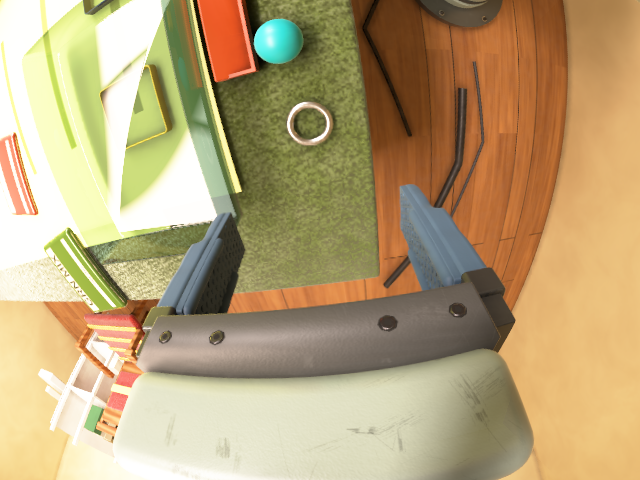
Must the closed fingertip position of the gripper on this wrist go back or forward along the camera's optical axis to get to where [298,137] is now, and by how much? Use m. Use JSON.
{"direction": "forward", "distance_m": 0.237}

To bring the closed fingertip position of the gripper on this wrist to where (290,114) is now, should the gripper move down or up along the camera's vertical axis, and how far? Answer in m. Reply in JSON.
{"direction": "up", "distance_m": 0.173}

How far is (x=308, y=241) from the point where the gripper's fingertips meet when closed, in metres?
0.360

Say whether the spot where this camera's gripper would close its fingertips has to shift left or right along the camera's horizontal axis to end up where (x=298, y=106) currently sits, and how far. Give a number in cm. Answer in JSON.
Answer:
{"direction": "left", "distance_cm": 3.0}

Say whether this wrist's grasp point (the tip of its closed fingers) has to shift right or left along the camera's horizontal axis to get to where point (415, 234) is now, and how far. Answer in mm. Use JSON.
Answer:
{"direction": "right", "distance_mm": 47}

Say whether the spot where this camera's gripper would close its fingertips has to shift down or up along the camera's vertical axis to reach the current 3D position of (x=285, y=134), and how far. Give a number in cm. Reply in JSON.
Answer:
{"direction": "up", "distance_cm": 15.2}

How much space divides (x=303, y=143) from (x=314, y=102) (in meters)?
0.066

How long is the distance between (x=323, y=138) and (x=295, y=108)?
0.063m

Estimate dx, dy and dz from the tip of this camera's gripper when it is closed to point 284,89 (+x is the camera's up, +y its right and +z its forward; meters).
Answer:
(0.211, -0.051, 0.203)

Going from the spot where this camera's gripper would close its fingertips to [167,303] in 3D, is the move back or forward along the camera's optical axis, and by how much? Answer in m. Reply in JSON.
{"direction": "back", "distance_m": 0.062}

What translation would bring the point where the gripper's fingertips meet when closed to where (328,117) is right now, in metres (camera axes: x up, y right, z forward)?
(0.169, 0.014, 0.218)

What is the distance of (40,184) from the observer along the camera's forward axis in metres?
0.399

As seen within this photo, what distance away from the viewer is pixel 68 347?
86.47 inches

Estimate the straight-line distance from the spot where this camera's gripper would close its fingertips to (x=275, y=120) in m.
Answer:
0.295

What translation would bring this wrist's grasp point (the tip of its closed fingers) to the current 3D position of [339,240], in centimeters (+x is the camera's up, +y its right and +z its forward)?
(-1.3, 3.9, 35.8)

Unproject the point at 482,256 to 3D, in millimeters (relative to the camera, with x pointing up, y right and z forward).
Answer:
(-107, 1053, 1536)

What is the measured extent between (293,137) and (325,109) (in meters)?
0.065

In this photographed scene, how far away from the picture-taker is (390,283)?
62.61 inches

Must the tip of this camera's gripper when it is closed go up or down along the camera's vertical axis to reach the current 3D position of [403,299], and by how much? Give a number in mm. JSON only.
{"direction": "down", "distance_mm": 27}

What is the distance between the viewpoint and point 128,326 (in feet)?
3.969
